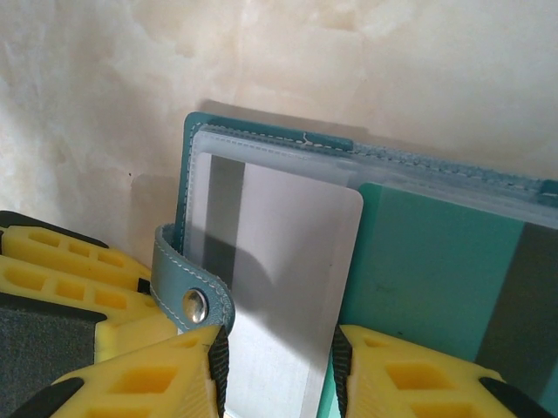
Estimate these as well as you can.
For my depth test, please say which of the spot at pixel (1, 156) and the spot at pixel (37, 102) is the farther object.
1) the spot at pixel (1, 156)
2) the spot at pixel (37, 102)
1)
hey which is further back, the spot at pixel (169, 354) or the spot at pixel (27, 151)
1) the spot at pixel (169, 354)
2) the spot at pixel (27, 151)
2)
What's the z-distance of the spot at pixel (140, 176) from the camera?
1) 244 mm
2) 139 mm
2)
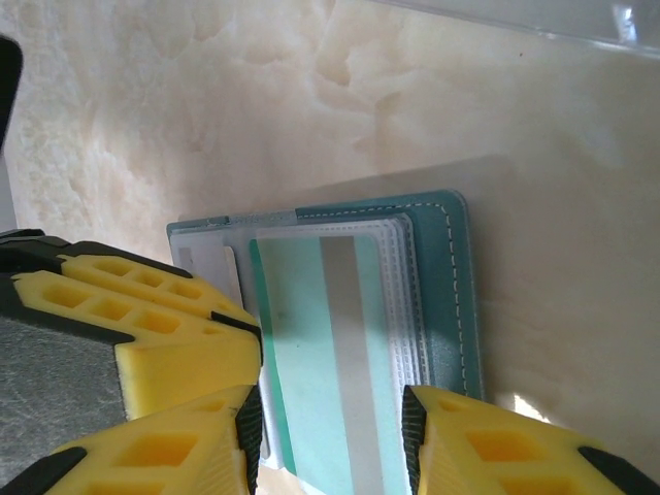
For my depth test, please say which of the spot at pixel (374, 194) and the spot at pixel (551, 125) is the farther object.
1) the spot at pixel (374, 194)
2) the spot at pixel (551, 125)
1)
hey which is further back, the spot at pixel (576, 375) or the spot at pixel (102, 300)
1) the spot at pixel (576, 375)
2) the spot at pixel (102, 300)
2)
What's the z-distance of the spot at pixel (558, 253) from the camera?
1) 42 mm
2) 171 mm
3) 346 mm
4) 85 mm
4)
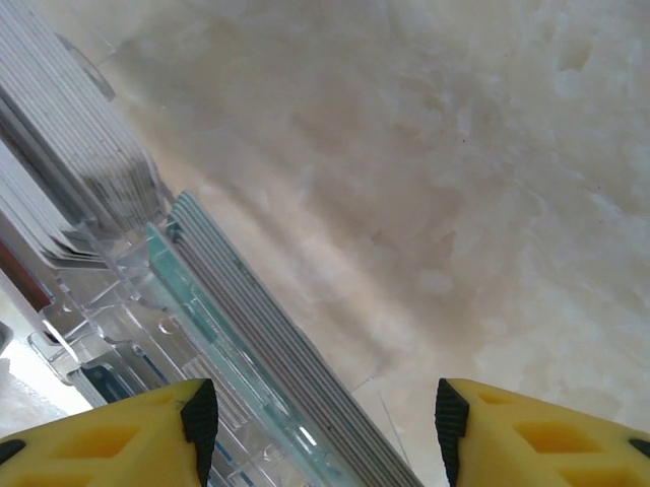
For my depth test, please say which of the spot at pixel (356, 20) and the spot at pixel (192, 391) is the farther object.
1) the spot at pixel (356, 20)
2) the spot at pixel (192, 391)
1)
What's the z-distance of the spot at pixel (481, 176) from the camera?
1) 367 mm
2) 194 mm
2)
